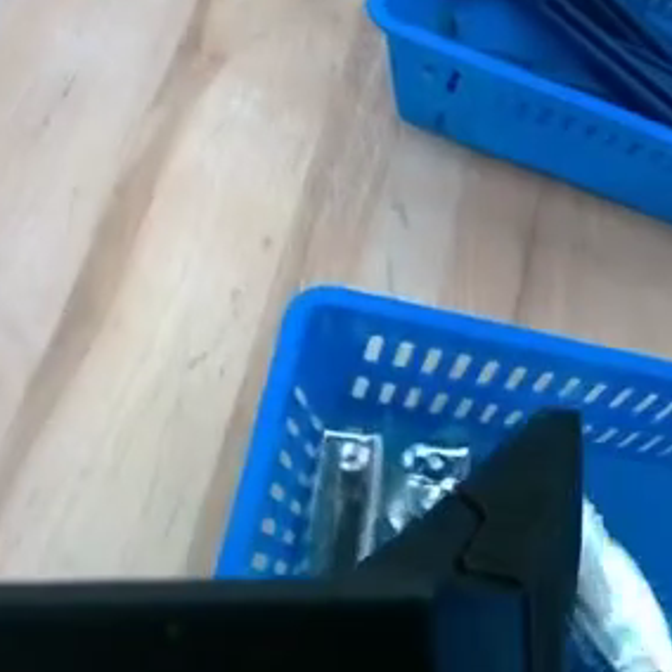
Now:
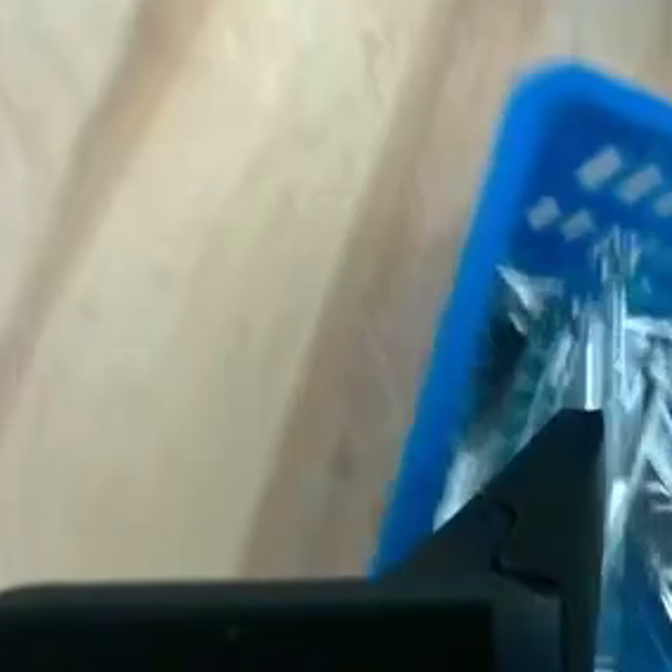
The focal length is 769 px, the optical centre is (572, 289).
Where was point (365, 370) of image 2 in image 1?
hidden
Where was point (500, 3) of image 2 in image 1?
[330, 249]
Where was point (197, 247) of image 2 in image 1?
[113, 447]
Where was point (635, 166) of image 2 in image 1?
[396, 344]
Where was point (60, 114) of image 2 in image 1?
[16, 369]
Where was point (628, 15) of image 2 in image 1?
[427, 242]
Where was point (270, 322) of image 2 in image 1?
[168, 495]
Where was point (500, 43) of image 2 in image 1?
[332, 276]
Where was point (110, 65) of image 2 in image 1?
[51, 332]
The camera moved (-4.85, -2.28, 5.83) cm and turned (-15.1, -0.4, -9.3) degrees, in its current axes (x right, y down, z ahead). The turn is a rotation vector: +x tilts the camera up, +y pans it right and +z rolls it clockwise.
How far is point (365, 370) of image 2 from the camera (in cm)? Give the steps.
Match in image 1: hidden, so can't triangulate
Depth by eye ~ 14.6 cm
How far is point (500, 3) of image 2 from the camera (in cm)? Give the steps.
Match in image 1: (330, 249)
Lens distortion: small
With the camera's turn undone = (330, 249) rotated by (15.1, 0.4, 9.3) degrees = (349, -2)
Disparity in x = 349 - 500 = -151 px
Pixels from centre = 349 - 572 = -223 px
Depth = (focal length * move right - pixels from centre * move ahead) / disparity = (769 * (-4.85) - (-223) * 5.83) / (-151) = (-3729.65 - (-1300.09)) / (-151) = -2429.56 / (-151) = 16.1 cm
